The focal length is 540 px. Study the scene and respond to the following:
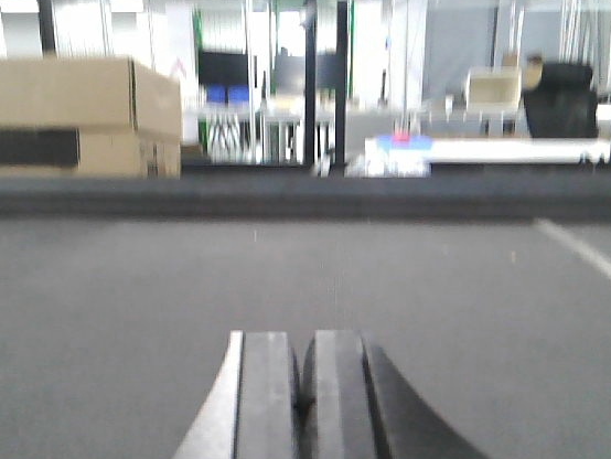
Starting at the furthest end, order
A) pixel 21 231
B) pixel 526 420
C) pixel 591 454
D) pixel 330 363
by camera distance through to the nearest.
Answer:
pixel 21 231 > pixel 526 420 > pixel 591 454 > pixel 330 363

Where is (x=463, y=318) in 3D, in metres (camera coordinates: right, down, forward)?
(0.170, 0.096, 0.591)

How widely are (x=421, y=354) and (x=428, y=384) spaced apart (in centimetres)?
5.3

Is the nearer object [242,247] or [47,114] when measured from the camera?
[242,247]

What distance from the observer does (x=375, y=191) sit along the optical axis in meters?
0.994

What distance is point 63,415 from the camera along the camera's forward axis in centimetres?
43.2

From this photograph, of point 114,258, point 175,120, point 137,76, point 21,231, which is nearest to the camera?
point 114,258

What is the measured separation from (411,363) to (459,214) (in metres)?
0.552

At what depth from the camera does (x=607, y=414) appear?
41.6 cm

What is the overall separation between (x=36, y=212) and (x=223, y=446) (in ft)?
3.484

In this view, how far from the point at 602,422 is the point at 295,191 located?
0.665 m

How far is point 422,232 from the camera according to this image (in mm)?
909

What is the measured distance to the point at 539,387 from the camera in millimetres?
455

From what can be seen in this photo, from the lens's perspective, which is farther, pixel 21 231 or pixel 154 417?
pixel 21 231

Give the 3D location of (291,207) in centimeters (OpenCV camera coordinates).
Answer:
(-2.5, -4.0, 100.1)

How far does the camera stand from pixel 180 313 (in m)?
0.618

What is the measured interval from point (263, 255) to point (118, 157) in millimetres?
574

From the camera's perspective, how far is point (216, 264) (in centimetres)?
78.1

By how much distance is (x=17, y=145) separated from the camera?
4.075ft

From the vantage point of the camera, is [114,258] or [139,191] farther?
[139,191]

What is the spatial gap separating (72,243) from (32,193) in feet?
0.568

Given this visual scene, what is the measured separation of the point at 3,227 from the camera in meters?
1.002

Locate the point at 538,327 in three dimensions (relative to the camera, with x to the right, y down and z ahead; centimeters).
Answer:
(23.9, 10.0, 56.6)
